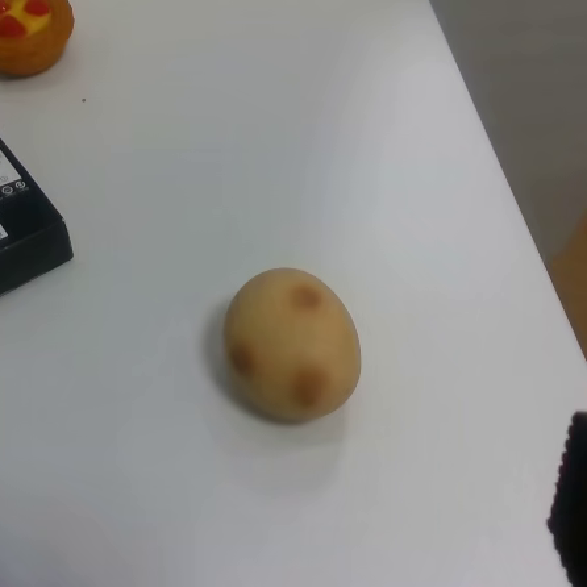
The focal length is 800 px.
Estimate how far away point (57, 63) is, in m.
0.537
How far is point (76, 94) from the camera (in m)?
0.522
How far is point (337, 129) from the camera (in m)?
0.507
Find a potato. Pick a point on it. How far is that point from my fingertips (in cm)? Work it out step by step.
Where the fingertips would meet: pixel (235, 471), depth ≈ 12.0 cm
Potato: pixel (290, 331), depth ≈ 36.6 cm
Forward = object depth - fingertip depth = 36.6 - 12.0 = 24.6 cm
Right of the fingertips ≈ 3.0 cm
Down from the fingertips ≈ -0.3 cm
Total distance = √(forward² + right² + down²) = √(24.6² + 3.0² + (-0.3)²) = 24.8 cm
